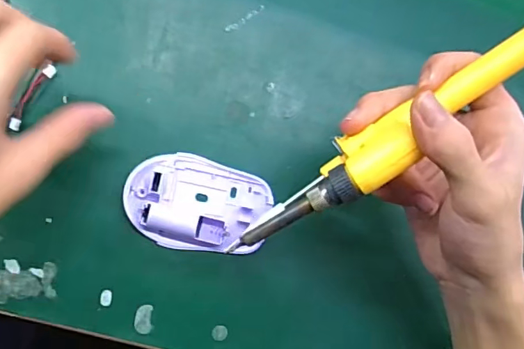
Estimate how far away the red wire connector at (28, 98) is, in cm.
30.8
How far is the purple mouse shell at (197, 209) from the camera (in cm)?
31.5
